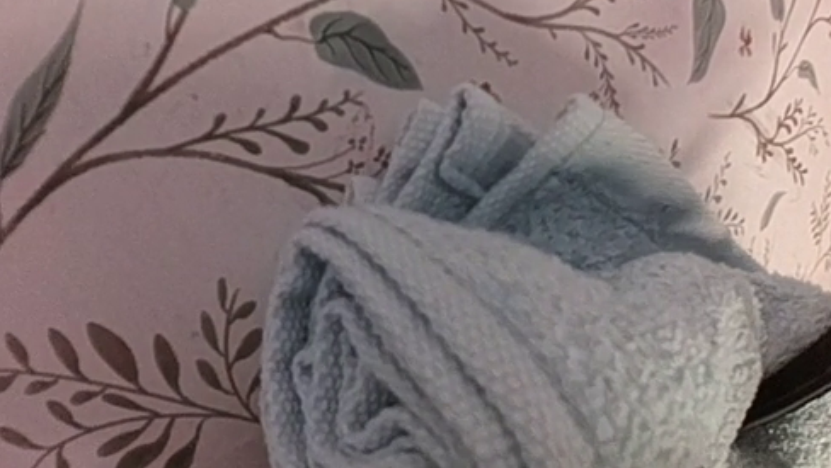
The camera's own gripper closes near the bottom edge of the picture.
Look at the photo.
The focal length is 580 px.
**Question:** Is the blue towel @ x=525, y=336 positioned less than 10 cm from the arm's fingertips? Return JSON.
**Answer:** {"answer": true}

